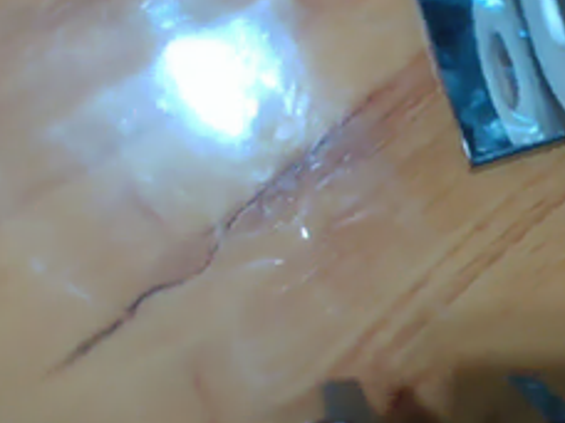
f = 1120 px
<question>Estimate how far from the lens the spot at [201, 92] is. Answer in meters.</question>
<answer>0.427 m.</answer>
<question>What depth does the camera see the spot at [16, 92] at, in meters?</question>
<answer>0.428 m.</answer>
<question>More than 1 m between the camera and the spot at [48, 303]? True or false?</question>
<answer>False.</answer>
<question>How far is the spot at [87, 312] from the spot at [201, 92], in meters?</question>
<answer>0.095 m.</answer>
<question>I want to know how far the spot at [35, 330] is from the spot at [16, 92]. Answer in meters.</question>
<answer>0.092 m.</answer>
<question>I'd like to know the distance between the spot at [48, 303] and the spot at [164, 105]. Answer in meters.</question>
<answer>0.088 m.</answer>
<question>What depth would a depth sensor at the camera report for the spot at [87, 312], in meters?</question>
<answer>0.428 m.</answer>
